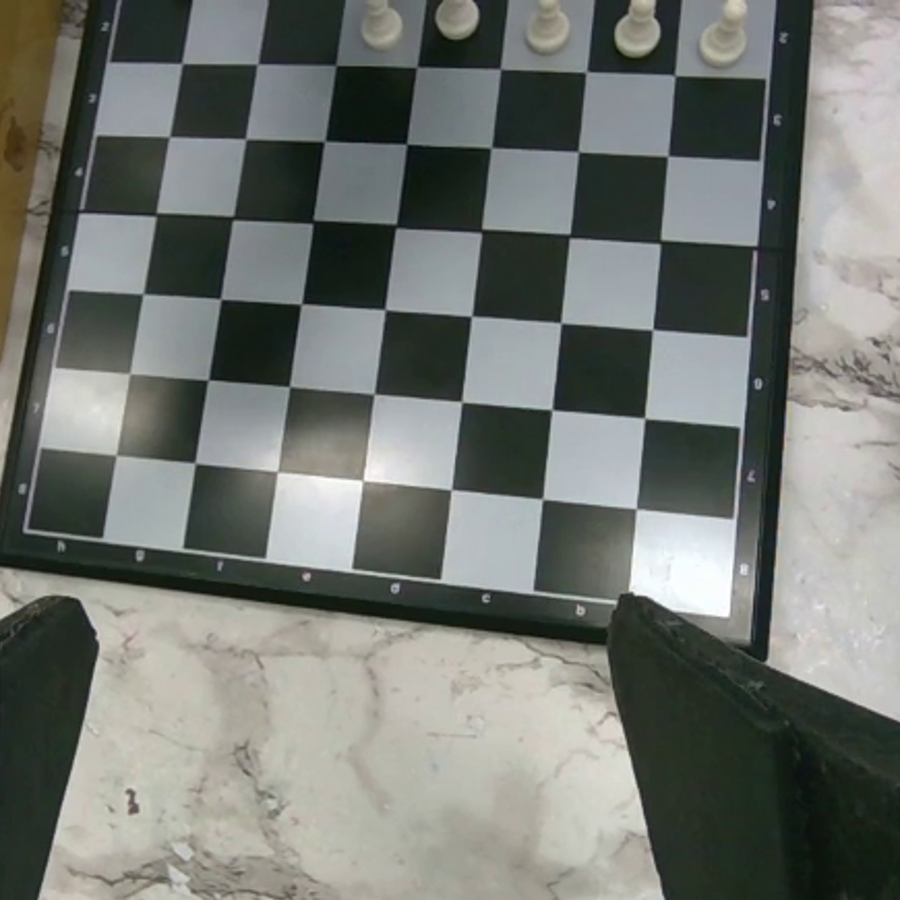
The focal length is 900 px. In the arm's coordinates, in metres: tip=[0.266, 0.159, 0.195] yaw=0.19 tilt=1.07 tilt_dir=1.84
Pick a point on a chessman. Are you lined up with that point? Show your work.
Chessman: pixel (723, 46)
Where the gripper would land if lowered straight down: (442, 647)
Offset right in the picture: about 0.108 m
Offset up in the picture: about 0.208 m
Picture right, in the arm's axes = (cos(yaw), sin(yaw)) = (cos(0.19), sin(0.19)) = (0.982, 0.189)
Picture up, in the arm's axes = (-sin(yaw), cos(yaw)) = (-0.189, 0.982)
Move = offset right * picture right + offset up * picture up = 0.108 * (0.982, 0.189) + 0.208 * (-0.189, 0.982) = (0.067, 0.225) m
Goal = tip + move = (0.266, 0.159) + (0.067, 0.225) = (0.333, 0.384) m
Length of the move = sqrt(0.067^2 + 0.225^2) = 0.235 m
Lined up (within 0.02 m)? 0.235 >= 0.02, so no
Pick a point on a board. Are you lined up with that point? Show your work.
Board: pixel (406, 377)
Where the gripper would land if lowered straight down: (442, 647)
Offset right in the picture: about -0.009 m
Offset up in the picture: about 0.095 m
Picture right, in the arm's axes = (cos(yaw), sin(yaw)) = (cos(0.19), sin(0.19)) = (0.982, 0.189)
Picture up, in the arm's axes = (-sin(yaw), cos(yaw)) = (-0.189, 0.982)
Move = offset right * picture right + offset up * picture up = -0.009 * (0.982, 0.189) + 0.095 * (-0.189, 0.982) = (-0.027, 0.092) m
Goal = tip + move = (0.266, 0.159) + (-0.027, 0.092) = (0.239, 0.251) m
Length of the move = sqrt((-0.027)^2 + 0.092^2) = 0.096 m
Lined up (within 0.02 m)? 0.096 >= 0.02, so no
